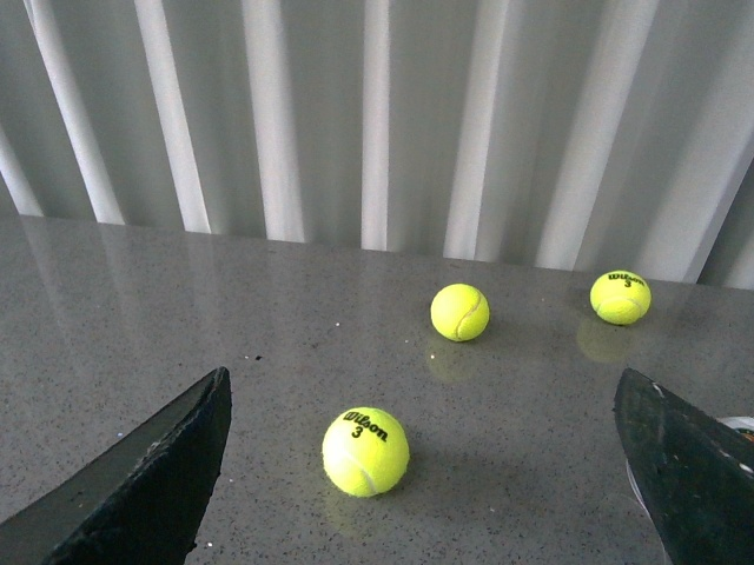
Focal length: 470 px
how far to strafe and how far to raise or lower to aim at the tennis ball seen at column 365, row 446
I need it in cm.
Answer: 1.7 to the left / 20.3 down
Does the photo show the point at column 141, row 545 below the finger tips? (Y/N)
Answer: Y
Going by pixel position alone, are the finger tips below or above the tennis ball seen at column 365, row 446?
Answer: above
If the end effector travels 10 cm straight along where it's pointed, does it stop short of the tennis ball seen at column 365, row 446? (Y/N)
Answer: Y
